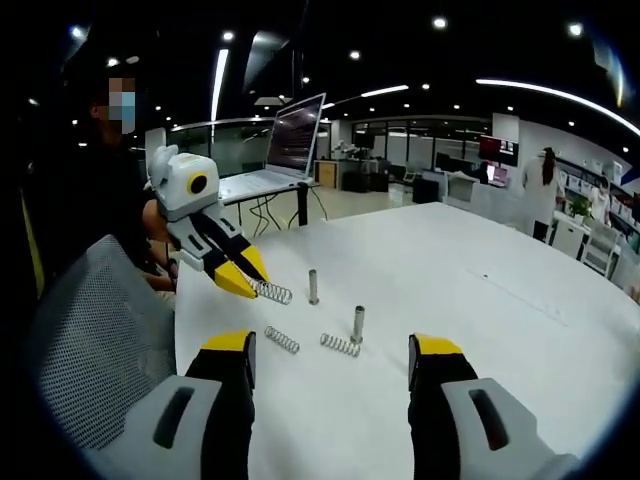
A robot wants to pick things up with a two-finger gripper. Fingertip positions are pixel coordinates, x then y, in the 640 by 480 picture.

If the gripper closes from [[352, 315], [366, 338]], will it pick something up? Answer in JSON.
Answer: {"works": true}

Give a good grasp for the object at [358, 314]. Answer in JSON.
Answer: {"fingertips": [[339, 316], [377, 336]]}

